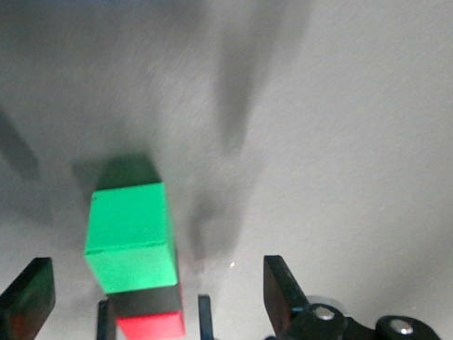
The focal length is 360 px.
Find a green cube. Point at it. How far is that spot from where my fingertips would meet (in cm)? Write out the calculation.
Where the fingertips would meet: at (159, 279), depth ≈ 16.4 cm
Green cube: at (130, 244), depth ≈ 14.2 cm
Ahead = object depth − fingertip depth = 14.2 − 16.4 = -2.2 cm
Right of the fingertips ≈ -1.0 cm
Down from the fingertips ≈ -2.3 cm
Straight-line distance = √(ahead² + right² + down²) = √((-2.2)² + (-1.0)² + (-2.3)²) = 3.3 cm
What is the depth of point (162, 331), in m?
0.206
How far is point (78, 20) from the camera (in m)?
0.116
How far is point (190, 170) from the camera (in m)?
0.167
